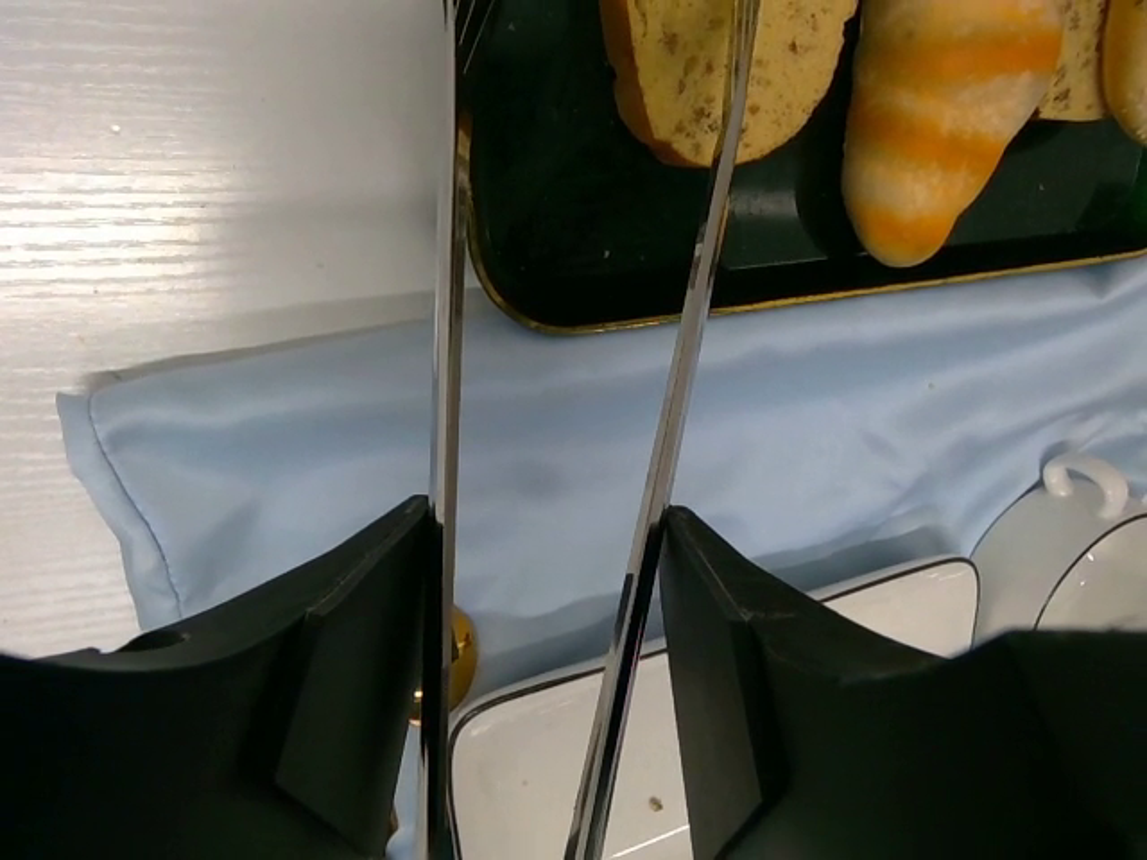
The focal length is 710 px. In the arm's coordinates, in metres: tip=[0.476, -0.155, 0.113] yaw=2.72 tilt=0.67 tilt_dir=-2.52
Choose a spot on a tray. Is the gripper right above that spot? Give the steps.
Tray: pixel (583, 224)
Spot straight below the gripper: (460, 417)
Gap right in the picture ≈ 0.044 m
Gap up in the picture ≈ 0.057 m
Picture right, in the arm's axes = (cos(yaw), sin(yaw)) = (cos(2.72), sin(2.72)) = (-0.912, 0.409)
Picture up, in the arm's axes = (-sin(yaw), cos(yaw)) = (-0.409, -0.912)
Move = gap right × picture right + gap up × picture up = 0.044 × (-0.912, 0.409) + 0.057 × (-0.409, -0.912) = (-0.063, -0.034) m
Target = tip + move = (0.476, -0.155) + (-0.063, -0.034) = (0.413, -0.189) m
Distance to move = √((-0.063)² + (-0.034)²) = 0.072 m
Lined up (within 0.02 m)? 0.072 ≥ 0.02, so no
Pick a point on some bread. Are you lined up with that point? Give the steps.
Bread: pixel (950, 76)
Spot straight below the gripper: (460, 417)
Gap right in the picture ≈ 0.150 m
Gap up in the picture ≈ 0.102 m
Picture right, in the arm's axes = (cos(yaw), sin(yaw)) = (cos(2.72), sin(2.72)) = (-0.912, 0.409)
Picture up, in the arm's axes = (-sin(yaw), cos(yaw)) = (-0.409, -0.912)
Move = gap right × picture right + gap up × picture up = 0.150 × (-0.912, 0.409) + 0.102 × (-0.409, -0.912) = (-0.179, -0.032) m
Target = tip + move = (0.476, -0.155) + (-0.179, -0.032) = (0.297, -0.187) m
Distance to move = √((-0.179)² + (-0.032)²) = 0.182 m
Lined up (within 0.02 m)? 0.182 ≥ 0.02, so no
